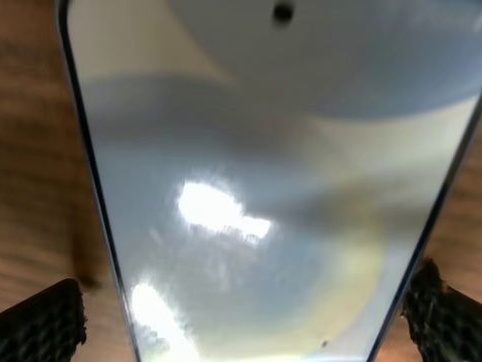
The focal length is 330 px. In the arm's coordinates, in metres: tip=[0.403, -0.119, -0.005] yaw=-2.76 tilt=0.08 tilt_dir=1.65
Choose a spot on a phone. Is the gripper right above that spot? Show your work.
Phone: at (279, 114)
Where the gripper would land: (233, 297)
Offset right in the picture ≈ 0.009 m
Offset up in the picture ≈ 0.057 m
Picture right, in the arm's axes = (cos(yaw), sin(yaw)) = (cos(-2.76), sin(-2.76)) = (-0.928, -0.372)
Picture up, in the arm's axes = (-sin(yaw), cos(yaw)) = (0.372, -0.928)
Move = offset right · picture right + offset up · picture up = 0.009 · (-0.928, -0.372) + 0.057 · (0.372, -0.928) = (0.013, -0.056) m
Goal = tip + move = (0.403, -0.119) + (0.013, -0.056) = (0.416, -0.175) m
Distance to move = √(0.013² + (-0.056)²) = 0.057 m
Lined up (within 0.02 m)? 0.057 ≥ 0.02, so no
